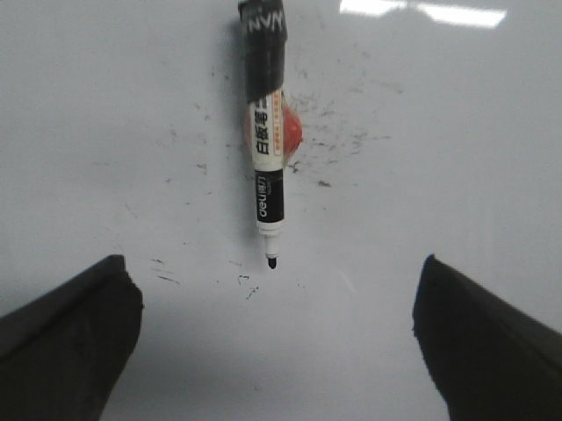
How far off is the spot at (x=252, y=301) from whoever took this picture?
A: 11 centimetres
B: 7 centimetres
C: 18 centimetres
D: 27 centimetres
D: 27 centimetres
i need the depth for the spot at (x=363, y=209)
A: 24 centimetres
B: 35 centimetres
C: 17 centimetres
A: 24 centimetres
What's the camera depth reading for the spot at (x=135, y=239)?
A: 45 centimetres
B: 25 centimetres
B: 25 centimetres
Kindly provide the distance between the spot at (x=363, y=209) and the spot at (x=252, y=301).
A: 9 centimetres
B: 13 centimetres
A: 9 centimetres
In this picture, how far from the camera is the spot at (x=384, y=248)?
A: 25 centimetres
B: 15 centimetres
A: 25 centimetres
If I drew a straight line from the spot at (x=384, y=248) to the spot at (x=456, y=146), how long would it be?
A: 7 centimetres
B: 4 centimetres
A: 7 centimetres
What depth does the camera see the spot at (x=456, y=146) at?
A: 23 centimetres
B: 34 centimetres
A: 23 centimetres
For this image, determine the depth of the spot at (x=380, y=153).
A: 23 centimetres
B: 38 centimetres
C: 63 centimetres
A: 23 centimetres
